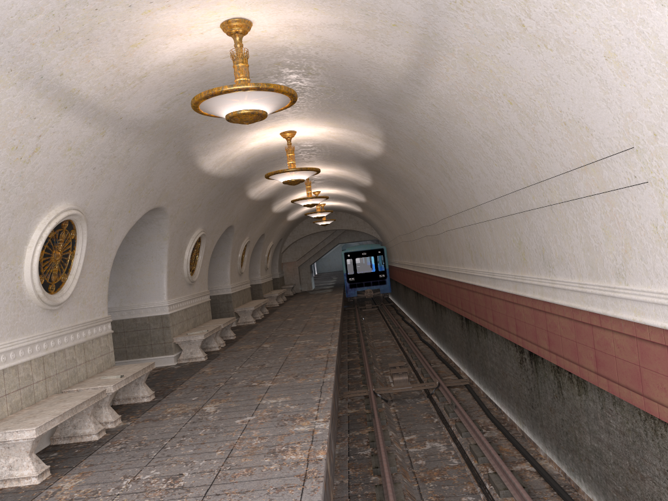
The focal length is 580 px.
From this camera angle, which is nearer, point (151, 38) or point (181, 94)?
point (151, 38)

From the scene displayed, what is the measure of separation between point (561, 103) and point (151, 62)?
3887 mm

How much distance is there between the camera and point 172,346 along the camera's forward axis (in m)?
11.0

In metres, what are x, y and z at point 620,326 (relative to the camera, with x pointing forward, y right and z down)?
(4.56, 2.26, 0.60)

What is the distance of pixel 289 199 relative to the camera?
64.9 ft

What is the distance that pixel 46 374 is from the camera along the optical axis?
6.51 m

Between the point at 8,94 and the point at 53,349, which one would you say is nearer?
the point at 8,94

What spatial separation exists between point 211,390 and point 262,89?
4831 mm

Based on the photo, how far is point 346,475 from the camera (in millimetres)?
7195

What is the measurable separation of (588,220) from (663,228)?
1.06 metres

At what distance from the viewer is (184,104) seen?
718 cm

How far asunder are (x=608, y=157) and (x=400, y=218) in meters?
13.0

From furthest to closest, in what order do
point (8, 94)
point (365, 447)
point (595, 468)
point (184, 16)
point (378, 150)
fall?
point (378, 150) → point (365, 447) → point (595, 468) → point (184, 16) → point (8, 94)

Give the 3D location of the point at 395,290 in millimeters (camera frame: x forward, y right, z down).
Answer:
(28366, 3023, 1967)

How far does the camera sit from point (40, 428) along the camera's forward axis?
5192 millimetres

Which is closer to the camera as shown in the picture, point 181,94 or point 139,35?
point 139,35

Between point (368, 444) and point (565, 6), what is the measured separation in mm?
6520

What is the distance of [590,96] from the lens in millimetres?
3812

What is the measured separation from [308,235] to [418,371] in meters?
17.7

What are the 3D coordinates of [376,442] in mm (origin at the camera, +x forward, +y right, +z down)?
(8003, 591, 2658)

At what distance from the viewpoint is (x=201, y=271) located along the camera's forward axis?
44.8 feet

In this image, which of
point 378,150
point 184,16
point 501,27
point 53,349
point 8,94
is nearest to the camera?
point 501,27

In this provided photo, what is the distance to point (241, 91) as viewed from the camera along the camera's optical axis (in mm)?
5070
